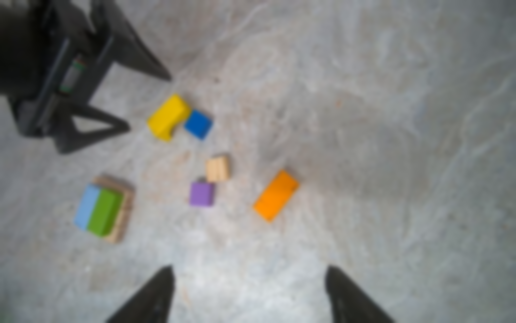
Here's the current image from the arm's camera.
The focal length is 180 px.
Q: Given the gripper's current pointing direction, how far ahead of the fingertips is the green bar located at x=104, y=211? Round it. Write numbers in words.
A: Fifteen centimetres.
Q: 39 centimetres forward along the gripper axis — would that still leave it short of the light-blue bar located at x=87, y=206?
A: No.
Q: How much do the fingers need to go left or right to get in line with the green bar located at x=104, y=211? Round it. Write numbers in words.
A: Left twenty-one centimetres.
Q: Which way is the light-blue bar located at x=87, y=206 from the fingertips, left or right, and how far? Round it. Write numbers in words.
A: Left twenty-four centimetres.
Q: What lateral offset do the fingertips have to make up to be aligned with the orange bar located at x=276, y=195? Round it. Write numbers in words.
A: Right four centimetres.
